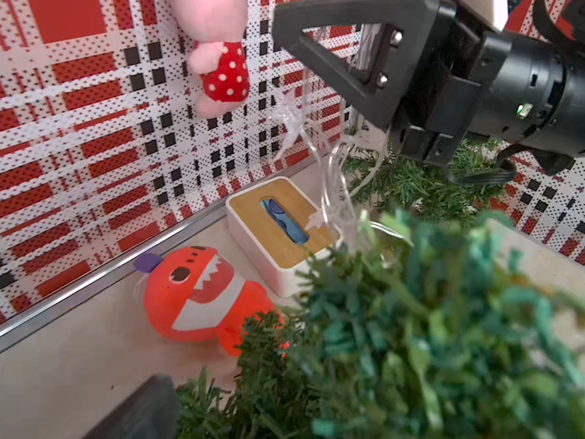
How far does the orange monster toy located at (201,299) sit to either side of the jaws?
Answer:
Left: 5.8 in.
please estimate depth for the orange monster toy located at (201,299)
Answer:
Approx. 16.5 in.
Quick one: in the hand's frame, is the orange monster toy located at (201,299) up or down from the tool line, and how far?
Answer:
Down: 8.1 in.
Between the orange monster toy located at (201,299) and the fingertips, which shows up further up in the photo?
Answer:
The orange monster toy located at (201,299).
